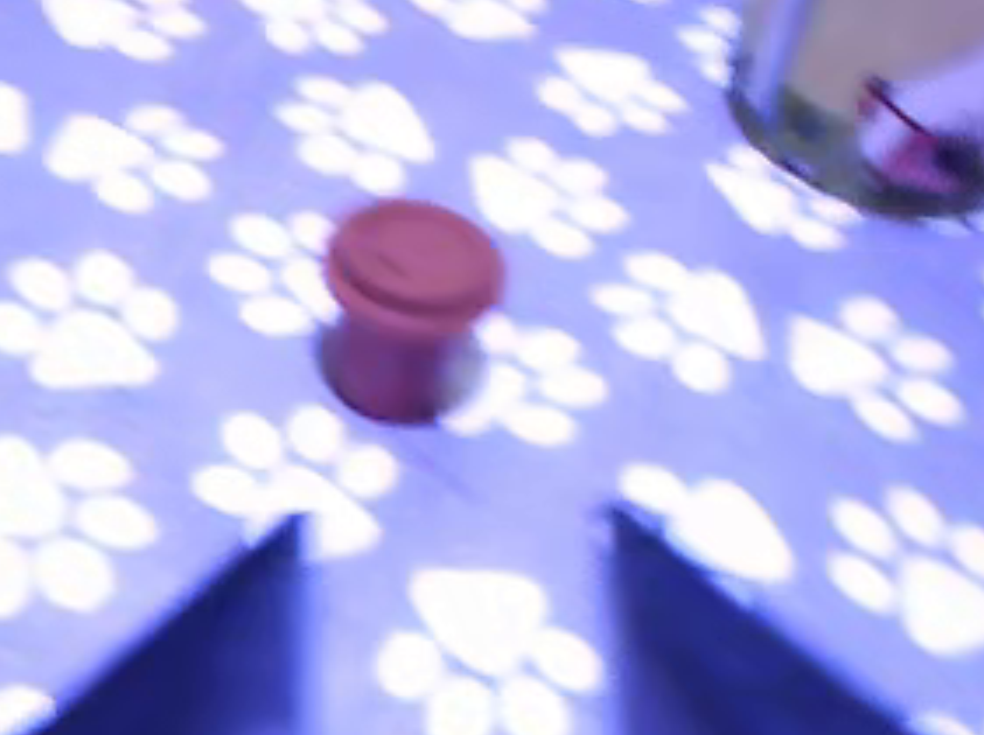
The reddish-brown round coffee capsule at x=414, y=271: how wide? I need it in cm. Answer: ~2.5 cm
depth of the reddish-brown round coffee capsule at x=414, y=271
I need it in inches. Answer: ~10.0 in
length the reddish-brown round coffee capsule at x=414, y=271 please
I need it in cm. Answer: ~3.7 cm
